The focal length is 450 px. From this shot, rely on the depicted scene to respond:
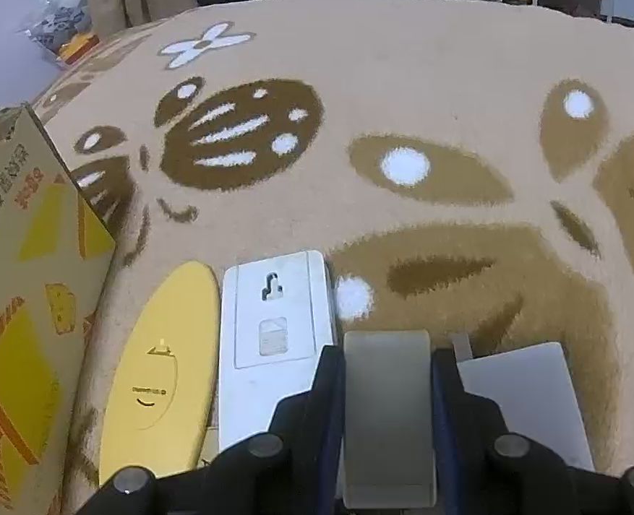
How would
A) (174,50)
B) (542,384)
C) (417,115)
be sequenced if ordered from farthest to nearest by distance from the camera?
1. (174,50)
2. (417,115)
3. (542,384)

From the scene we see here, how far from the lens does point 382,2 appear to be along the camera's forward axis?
387 mm

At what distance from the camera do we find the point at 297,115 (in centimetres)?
28.1

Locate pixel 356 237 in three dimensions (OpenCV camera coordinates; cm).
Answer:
(1.9, -1.0, 21.6)

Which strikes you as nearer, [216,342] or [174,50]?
[216,342]

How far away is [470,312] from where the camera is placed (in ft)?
0.59

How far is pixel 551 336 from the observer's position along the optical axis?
0.537ft

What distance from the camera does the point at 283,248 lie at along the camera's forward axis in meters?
0.22

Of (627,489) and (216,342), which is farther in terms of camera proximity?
(216,342)

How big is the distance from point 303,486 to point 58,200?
0.647ft

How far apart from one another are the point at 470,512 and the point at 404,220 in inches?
6.57

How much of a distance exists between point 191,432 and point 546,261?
17.1cm

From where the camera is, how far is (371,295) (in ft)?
0.65

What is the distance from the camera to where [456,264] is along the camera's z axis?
0.20 metres

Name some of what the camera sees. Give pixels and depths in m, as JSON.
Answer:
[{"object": "white plate", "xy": [272, 345], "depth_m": 0.167}, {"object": "grey slab", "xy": [388, 410], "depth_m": 0.107}, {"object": "silver slab", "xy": [525, 396], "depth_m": 0.132}]

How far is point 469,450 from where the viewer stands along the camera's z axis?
73 mm

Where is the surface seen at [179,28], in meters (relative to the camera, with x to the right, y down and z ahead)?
(-0.170, -0.264, 0.458)

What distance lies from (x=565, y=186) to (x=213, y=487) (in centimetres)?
21.3
